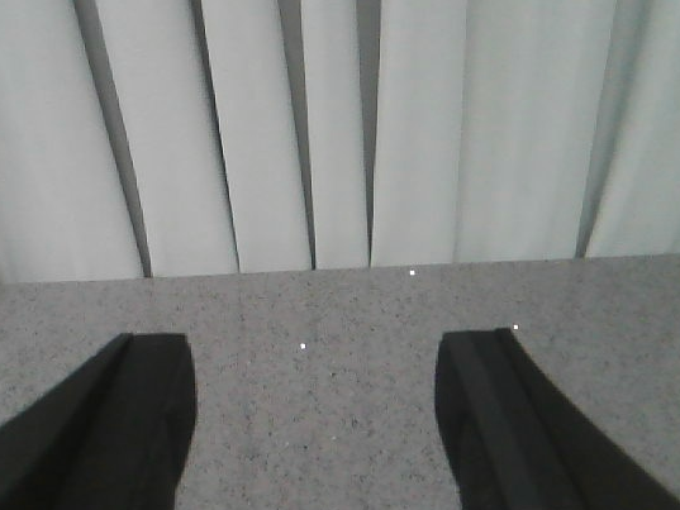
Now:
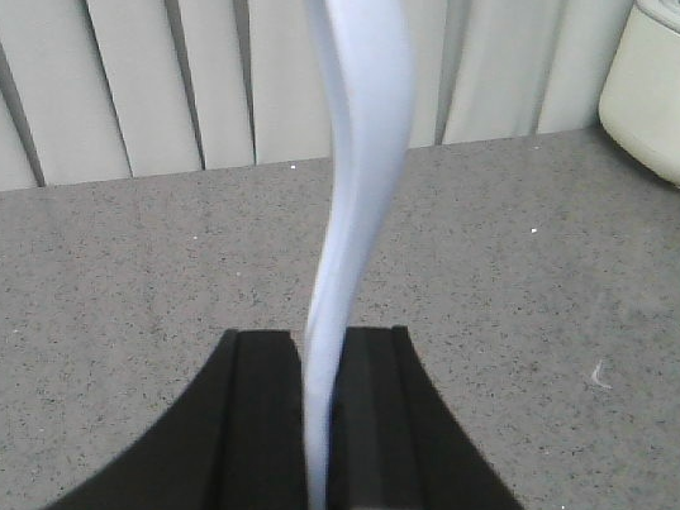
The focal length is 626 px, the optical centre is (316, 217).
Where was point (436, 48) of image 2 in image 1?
[582, 150]
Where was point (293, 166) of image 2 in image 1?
[411, 271]
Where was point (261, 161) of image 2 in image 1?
[376, 264]
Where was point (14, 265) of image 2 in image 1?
hidden
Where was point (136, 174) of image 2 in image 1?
[244, 271]
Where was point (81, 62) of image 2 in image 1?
[201, 153]
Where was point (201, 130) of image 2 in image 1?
[316, 228]
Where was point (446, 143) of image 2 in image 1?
[590, 256]
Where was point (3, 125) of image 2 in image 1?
[118, 214]
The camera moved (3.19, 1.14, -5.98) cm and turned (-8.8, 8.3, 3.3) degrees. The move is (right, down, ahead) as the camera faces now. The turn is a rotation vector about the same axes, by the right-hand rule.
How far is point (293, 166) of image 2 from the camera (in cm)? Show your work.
Match in image 1: (411, 271)
Lens distortion: small
Without the rotation = (411, 271) rotated by (8.8, -8.3, -3.3) degrees = (320, 172)
Parallax in x = 320 − 293 = 27 px
Pixels from centre = 320 − 316 = 4 px
Depth = (focal length × move right − pixels from centre × move ahead) ÷ parallax = (626 × 3.19 − 4 × (-5.98)) ÷ 27 = (1996.94 − (-23.92)) ÷ 27 = 2020.86 ÷ 27 = 74.8 cm
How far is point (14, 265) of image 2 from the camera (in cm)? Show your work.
Match in image 1: hidden, so can't triangulate
Depth ≈ 60.5 cm
